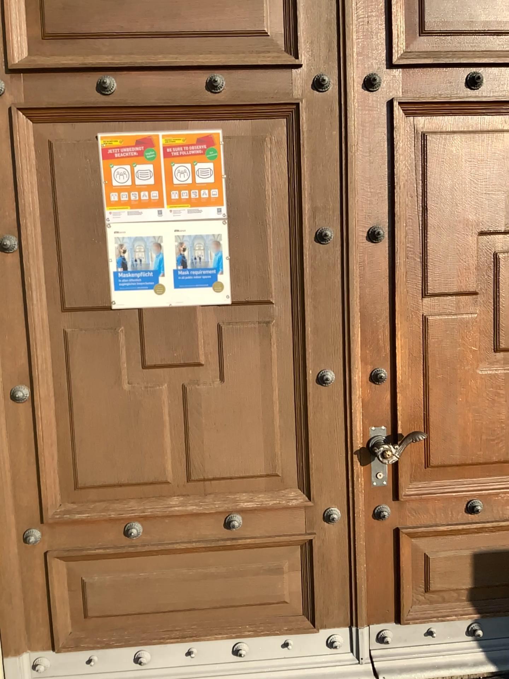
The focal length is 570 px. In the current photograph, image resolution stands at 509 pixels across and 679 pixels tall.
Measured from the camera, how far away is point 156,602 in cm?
214

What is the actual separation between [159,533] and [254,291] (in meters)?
0.96

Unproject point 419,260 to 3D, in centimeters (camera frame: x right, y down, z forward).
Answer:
(61, -26, 208)

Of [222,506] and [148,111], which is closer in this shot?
[148,111]

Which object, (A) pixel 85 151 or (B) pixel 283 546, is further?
(B) pixel 283 546

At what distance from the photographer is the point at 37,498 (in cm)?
205

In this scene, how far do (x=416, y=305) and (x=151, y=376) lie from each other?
1.01 m

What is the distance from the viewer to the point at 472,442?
2148 mm

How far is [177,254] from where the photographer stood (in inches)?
79.2

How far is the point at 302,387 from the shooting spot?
2.09 metres

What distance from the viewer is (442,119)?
79.7 inches

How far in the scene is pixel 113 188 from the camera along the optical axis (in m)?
1.97

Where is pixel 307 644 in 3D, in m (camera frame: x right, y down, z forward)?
(0.21, 1.20, 2.18)

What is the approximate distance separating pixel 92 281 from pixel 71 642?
1.35m

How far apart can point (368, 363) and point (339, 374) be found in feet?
0.39

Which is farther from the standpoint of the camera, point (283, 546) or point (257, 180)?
point (283, 546)

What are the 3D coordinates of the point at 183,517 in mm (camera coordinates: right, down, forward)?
(-261, 686, 2102)

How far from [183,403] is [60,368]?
45 cm

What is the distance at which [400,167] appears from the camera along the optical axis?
2.03 m

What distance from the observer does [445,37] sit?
2008 mm

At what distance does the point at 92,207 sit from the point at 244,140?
1.88 ft
